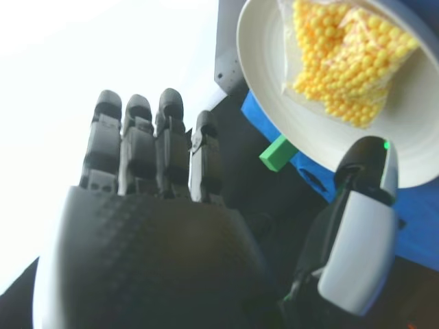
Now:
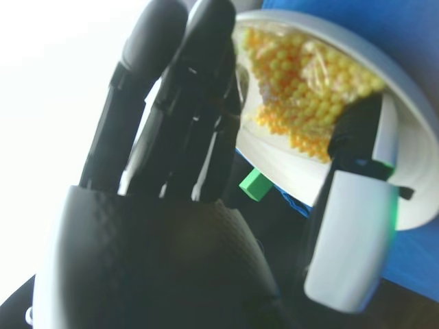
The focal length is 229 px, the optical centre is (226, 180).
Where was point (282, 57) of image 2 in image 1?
[327, 24]
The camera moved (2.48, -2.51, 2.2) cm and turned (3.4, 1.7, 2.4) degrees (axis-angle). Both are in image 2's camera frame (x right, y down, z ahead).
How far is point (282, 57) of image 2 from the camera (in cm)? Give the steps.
In image 1: (327, 24)
Lens distortion: too large to triangulate
Depth ≈ 13.0 cm
